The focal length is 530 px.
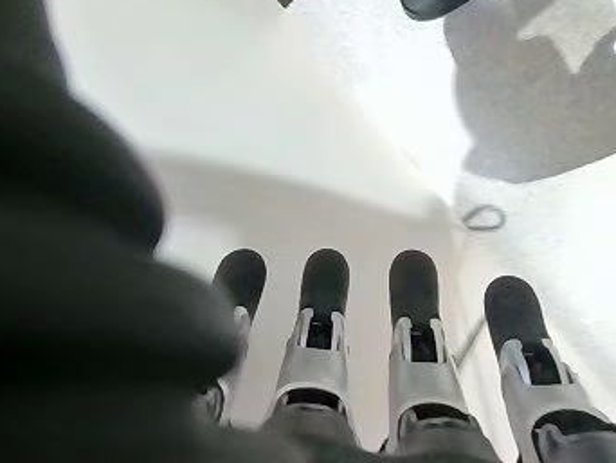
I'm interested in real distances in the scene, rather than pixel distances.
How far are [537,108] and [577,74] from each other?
1.84 inches

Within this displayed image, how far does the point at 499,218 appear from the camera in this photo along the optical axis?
0.570 m

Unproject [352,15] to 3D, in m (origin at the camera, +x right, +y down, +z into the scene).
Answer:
(0.052, -0.247, 0.631)

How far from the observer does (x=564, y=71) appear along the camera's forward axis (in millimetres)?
543

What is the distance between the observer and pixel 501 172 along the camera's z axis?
1.867ft

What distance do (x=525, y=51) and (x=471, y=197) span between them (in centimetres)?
15.6

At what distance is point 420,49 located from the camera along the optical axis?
60.2 cm

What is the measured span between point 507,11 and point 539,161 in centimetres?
15.8

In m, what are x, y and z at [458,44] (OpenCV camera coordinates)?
(0.162, -0.200, 0.585)

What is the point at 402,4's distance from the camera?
1.938 feet

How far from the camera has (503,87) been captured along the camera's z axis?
0.568m

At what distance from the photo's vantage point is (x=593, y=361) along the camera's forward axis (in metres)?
0.531

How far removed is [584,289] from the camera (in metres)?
0.534

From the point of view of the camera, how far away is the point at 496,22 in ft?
1.864

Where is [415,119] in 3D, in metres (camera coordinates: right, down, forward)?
(0.121, -0.125, 0.607)
